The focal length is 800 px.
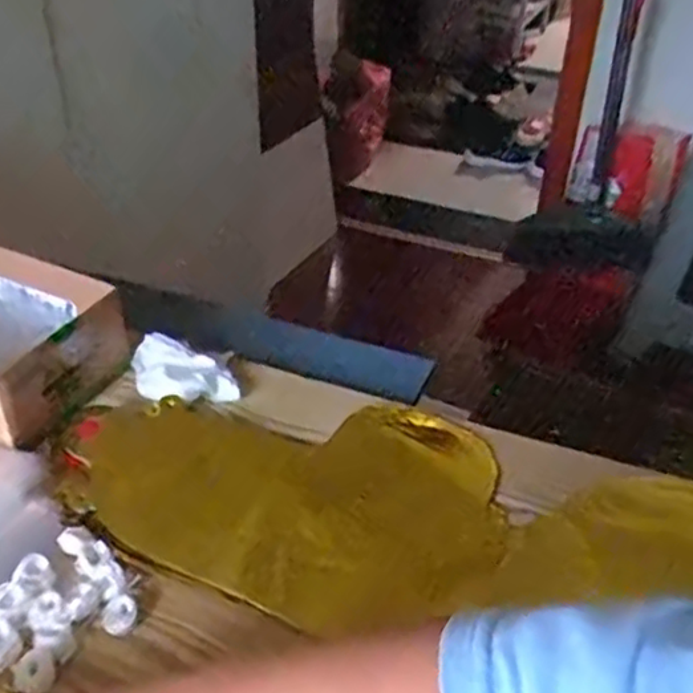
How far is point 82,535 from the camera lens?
47.1 centimetres

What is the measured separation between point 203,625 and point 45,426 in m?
0.18

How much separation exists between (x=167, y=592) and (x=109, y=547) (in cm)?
4.8

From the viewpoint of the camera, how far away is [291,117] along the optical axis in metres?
0.51

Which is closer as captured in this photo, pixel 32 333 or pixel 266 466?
pixel 266 466

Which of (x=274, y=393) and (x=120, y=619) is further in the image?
(x=274, y=393)

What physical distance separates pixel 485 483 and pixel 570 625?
263 mm

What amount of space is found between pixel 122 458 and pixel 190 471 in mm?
45

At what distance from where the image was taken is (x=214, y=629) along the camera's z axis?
0.43 meters

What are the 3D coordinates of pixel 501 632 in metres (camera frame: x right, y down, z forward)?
(0.050, 0.093, 0.258)

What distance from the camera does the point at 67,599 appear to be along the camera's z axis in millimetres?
434

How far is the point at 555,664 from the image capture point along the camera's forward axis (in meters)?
0.25

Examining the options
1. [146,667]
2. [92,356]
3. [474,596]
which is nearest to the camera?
[146,667]

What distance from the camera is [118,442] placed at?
1.712 ft

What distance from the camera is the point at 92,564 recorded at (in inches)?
17.84

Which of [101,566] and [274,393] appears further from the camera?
[274,393]

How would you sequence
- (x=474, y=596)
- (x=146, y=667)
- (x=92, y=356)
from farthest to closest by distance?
(x=92, y=356)
(x=474, y=596)
(x=146, y=667)

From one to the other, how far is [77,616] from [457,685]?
0.25m

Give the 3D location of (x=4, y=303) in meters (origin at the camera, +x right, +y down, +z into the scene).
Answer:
(-0.263, -0.033, 0.612)

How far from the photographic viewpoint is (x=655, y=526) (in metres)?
0.49

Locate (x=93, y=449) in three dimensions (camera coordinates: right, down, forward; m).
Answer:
(-0.165, 0.067, 0.517)

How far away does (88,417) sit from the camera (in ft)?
1.74

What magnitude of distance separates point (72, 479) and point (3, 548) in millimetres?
58
